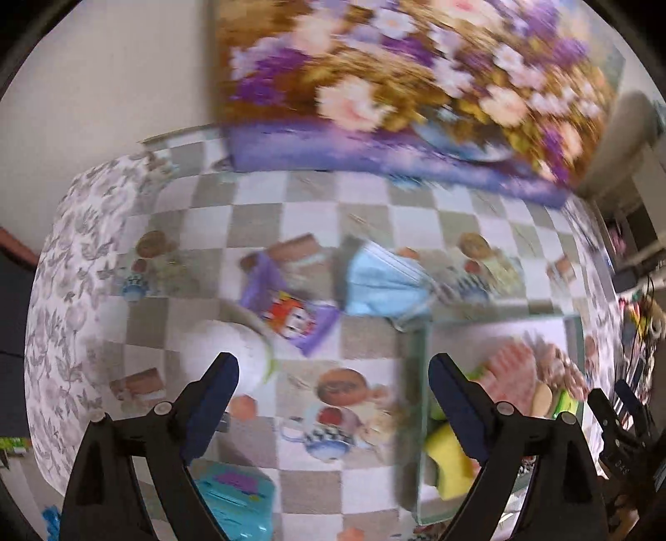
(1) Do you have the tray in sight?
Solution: yes
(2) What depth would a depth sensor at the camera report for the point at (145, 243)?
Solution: 27.5 centimetres
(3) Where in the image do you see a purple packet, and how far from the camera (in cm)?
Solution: (287, 308), 22.4 centimetres
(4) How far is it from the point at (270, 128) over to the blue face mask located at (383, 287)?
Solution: 22.9 centimetres
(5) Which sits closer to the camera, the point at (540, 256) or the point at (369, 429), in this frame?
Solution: the point at (369, 429)
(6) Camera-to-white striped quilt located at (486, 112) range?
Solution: no white striped quilt visible
